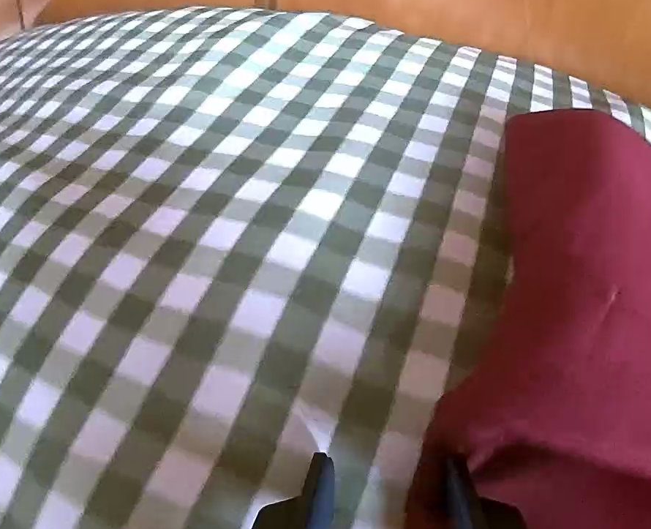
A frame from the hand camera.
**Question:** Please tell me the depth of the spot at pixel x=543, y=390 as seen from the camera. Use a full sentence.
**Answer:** The photo places the spot at pixel x=543, y=390 at a depth of 110 millimetres.

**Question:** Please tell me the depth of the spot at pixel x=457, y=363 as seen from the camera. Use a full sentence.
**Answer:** The distance from the camera to the spot at pixel x=457, y=363 is 142 millimetres.

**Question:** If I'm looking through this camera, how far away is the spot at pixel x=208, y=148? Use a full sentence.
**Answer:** Seen from the camera, the spot at pixel x=208, y=148 lies at a depth of 210 millimetres.

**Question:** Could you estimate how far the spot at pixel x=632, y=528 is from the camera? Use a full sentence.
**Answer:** The camera sees the spot at pixel x=632, y=528 at a depth of 96 millimetres.

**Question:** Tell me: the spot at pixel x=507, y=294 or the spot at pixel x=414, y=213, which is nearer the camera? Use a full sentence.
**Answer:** Of the spot at pixel x=507, y=294 and the spot at pixel x=414, y=213, the shallower in depth is the spot at pixel x=507, y=294.

